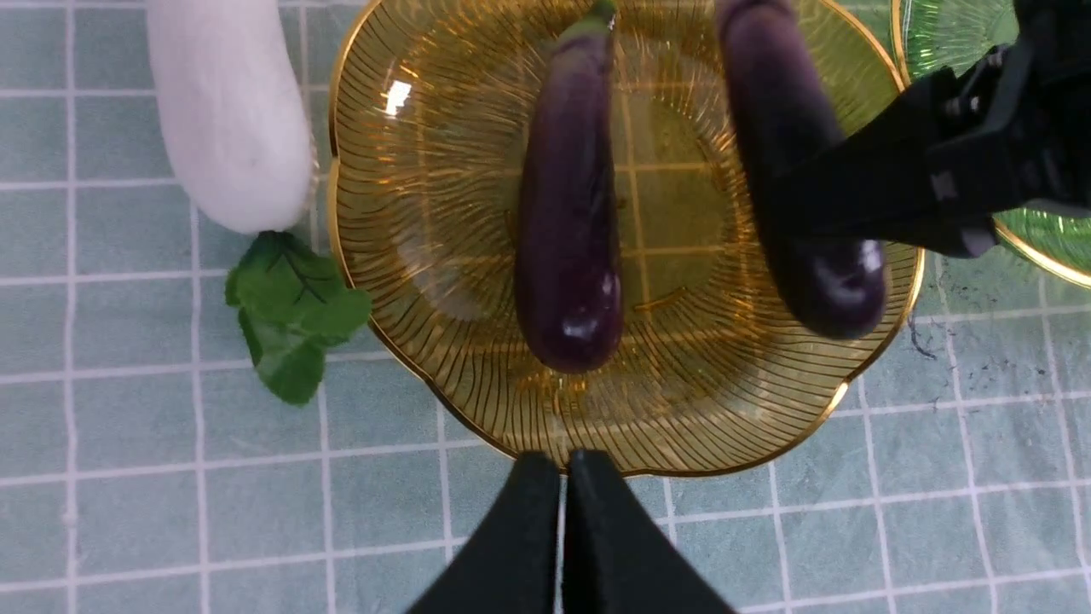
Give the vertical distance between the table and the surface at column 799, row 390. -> It's 0.023 m up.
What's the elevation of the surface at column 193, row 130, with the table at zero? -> It's 0.048 m up.
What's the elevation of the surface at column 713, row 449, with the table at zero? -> Its height is 0.026 m.
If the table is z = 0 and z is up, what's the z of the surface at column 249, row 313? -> Its height is 0.032 m.
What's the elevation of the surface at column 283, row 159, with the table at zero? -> Its height is 0.044 m.
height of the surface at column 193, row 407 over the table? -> It's 0.000 m up.
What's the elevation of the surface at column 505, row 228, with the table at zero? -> Its height is 0.000 m.
